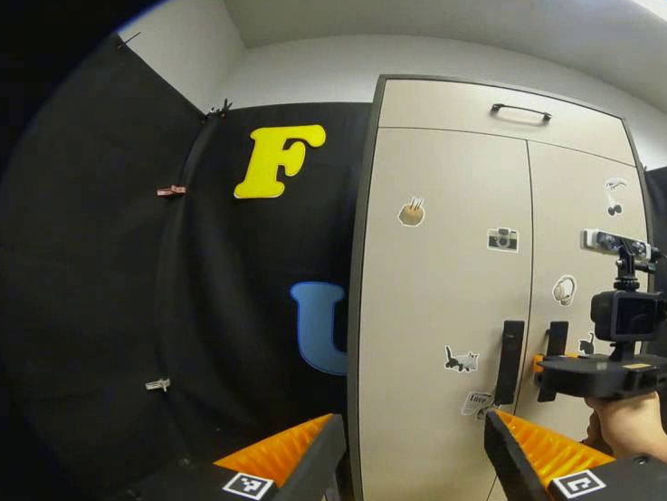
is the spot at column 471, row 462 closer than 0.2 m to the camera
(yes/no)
no

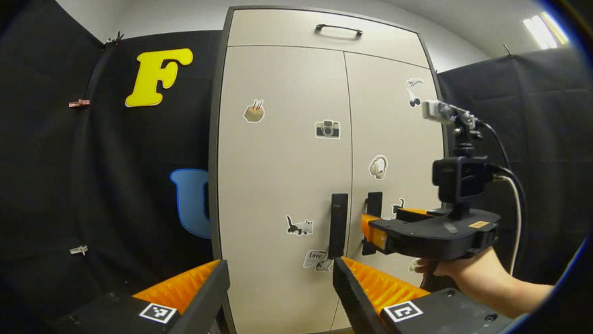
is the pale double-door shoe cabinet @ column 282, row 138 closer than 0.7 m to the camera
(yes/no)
yes

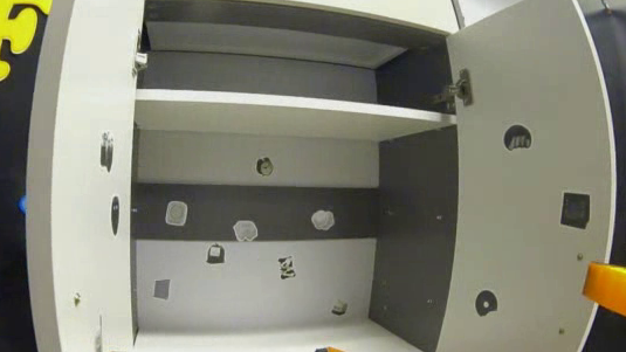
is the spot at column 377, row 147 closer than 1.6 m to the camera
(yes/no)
yes

